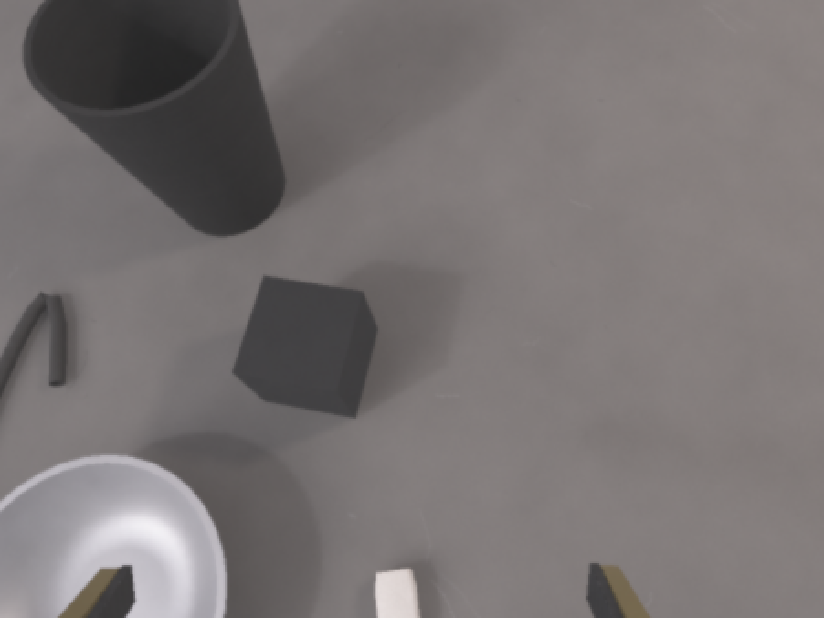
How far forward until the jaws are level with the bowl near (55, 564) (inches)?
4.1 inches
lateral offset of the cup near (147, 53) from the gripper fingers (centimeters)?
10.3 centimeters to the left
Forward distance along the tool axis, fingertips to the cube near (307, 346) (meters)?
0.114 meters
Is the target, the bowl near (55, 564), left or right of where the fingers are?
left
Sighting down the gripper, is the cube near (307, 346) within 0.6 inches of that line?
no
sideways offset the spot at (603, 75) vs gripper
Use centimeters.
11.3 centimeters to the right
